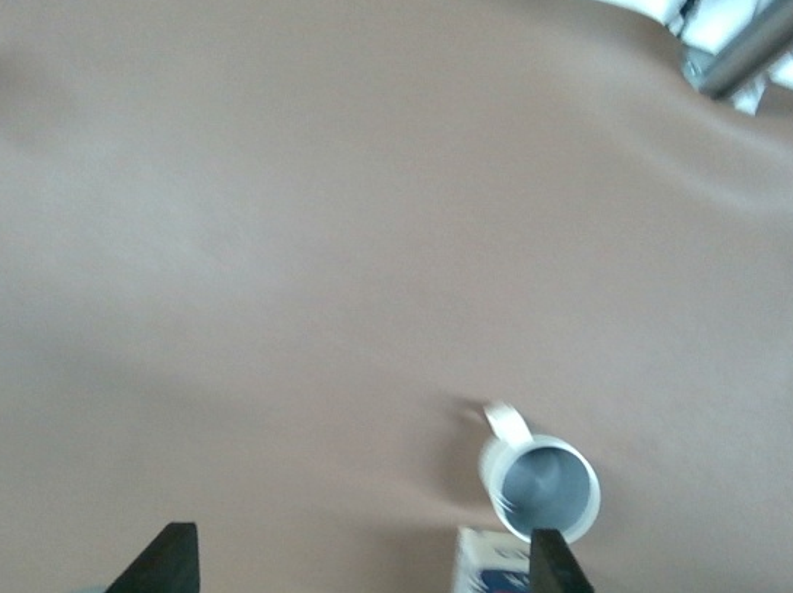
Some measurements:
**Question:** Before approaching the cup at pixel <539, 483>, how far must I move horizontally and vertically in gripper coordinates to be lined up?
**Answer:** Shift 14.2 cm right and 10.2 cm down.

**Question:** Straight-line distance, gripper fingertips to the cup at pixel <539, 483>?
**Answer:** Something like 40.5 cm.

